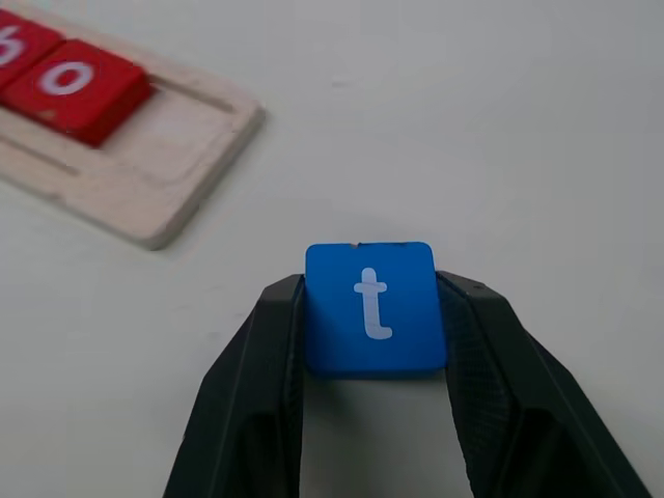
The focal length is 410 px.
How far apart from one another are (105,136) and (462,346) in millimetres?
115

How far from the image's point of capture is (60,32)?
0.436 ft

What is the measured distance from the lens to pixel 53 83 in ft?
0.401

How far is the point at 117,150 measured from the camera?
0.394ft

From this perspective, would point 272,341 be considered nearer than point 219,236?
Yes

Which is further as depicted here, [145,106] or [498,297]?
[145,106]

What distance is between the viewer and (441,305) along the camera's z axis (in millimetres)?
90

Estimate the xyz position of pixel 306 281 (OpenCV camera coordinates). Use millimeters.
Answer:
(-4, 7, 93)

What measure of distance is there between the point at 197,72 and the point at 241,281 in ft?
0.244

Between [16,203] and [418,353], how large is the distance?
0.379ft

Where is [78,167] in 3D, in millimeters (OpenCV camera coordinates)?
(-70, -23, 114)

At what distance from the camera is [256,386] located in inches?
2.42

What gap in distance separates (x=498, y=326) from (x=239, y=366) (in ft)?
0.145

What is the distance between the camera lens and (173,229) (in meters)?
0.110

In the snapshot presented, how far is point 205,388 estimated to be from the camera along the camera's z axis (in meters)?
0.063

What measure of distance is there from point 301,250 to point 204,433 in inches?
2.41

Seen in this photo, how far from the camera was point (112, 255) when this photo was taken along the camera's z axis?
0.108 m

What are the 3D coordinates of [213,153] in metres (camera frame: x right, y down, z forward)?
(-0.033, -0.028, 0.119)

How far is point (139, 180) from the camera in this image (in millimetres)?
113

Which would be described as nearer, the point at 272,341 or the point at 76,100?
the point at 272,341

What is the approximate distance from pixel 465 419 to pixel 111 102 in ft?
0.412
